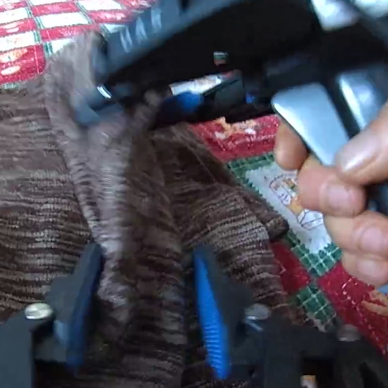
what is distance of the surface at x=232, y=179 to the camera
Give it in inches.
7.2 inches
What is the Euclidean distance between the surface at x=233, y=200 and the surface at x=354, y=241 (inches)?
2.8 inches
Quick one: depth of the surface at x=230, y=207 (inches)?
6.0 inches
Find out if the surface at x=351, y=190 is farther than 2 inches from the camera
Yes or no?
yes
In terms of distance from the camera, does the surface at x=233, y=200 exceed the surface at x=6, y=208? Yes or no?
yes
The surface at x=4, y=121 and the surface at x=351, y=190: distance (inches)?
7.6 inches
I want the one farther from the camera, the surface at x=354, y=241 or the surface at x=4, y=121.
the surface at x=4, y=121
